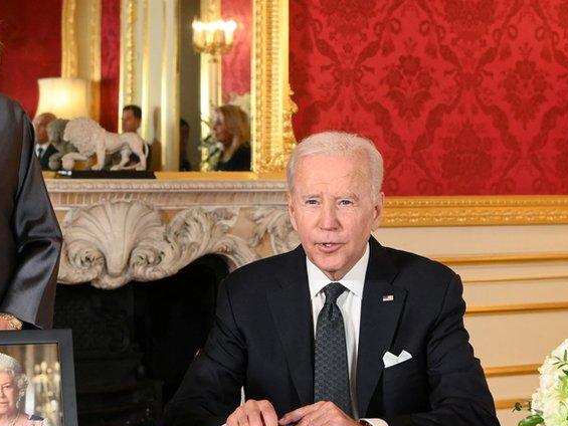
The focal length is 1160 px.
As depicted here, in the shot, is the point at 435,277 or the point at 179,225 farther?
the point at 179,225

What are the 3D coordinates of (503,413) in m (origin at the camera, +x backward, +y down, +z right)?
(-5.42, 0.93, 1.02)

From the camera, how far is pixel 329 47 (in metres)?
4.99

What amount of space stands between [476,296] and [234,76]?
61.2 inches

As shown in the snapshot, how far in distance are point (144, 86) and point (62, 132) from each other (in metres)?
0.37

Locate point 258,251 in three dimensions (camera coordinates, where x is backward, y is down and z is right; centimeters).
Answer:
(-477, 16, -10)

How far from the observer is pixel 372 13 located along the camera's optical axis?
5.07 m

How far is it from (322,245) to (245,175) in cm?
232

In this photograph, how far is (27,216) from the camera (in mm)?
2561

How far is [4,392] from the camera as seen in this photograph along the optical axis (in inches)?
68.6

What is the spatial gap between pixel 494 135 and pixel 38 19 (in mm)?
2171

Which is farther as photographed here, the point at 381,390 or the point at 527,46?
the point at 527,46

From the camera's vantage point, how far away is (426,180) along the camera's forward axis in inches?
206

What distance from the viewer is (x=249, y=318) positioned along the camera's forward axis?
8.20 ft

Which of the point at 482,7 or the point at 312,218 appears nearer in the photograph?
the point at 312,218

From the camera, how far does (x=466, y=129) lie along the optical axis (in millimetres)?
5309

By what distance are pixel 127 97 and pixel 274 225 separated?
797mm

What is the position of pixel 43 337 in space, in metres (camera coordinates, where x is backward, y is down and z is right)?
(-1.79, 0.19, -0.37)

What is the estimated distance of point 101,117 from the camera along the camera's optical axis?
445cm

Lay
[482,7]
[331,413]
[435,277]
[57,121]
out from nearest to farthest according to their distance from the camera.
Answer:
[331,413] < [435,277] < [57,121] < [482,7]

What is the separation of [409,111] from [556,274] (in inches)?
43.6

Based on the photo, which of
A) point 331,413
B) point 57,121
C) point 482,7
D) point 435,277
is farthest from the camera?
point 482,7

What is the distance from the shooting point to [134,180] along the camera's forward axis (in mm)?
4390
